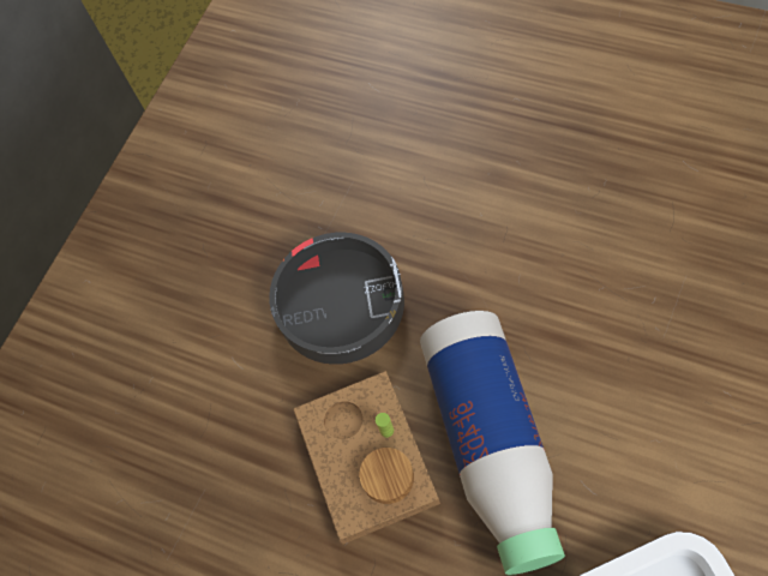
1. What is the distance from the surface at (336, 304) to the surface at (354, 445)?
9 cm.
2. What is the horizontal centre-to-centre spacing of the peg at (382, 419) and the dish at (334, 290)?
9 cm.
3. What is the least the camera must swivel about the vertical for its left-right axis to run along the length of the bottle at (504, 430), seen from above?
76°.
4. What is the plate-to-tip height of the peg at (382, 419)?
2 cm.
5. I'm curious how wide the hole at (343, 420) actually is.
2 cm.
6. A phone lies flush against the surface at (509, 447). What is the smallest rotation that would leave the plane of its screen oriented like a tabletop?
11°.
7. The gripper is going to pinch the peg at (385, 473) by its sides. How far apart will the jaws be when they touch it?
3 cm.
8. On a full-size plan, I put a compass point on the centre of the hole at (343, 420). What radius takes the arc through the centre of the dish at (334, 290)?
8 cm.
